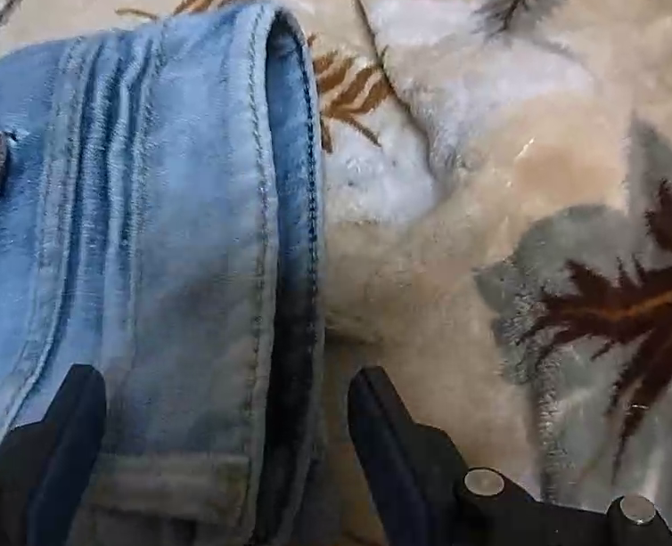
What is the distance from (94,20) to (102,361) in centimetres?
25.6

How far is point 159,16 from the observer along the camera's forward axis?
0.275 m

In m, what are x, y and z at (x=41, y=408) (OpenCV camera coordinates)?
(-0.078, 0.039, 0.131)

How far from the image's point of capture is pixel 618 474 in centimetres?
13.2

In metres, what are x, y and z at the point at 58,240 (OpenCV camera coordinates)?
(-0.082, -0.009, 0.147)

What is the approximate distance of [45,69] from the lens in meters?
0.156

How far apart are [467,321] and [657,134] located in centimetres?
10.1

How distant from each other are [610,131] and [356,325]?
0.104 m

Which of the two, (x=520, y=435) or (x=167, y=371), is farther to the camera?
(x=520, y=435)

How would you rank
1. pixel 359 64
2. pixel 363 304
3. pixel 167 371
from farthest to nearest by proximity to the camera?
pixel 359 64 > pixel 363 304 > pixel 167 371

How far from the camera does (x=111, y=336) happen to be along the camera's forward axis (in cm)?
13.5

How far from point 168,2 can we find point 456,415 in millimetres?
265

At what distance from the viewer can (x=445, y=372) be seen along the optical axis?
6.48 inches

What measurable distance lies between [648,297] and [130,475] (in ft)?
0.490

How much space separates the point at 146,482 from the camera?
0.105 m

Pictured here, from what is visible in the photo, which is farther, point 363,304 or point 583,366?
point 363,304

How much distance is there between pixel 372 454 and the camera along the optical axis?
0.336 ft

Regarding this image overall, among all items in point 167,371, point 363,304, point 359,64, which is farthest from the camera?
point 359,64

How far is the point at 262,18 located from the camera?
0.150 metres

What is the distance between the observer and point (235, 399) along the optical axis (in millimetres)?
114

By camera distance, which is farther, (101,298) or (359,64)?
(359,64)

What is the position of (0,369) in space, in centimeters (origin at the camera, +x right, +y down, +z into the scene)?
(-9.8, 3.1, 13.9)

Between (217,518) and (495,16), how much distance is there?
0.710 feet
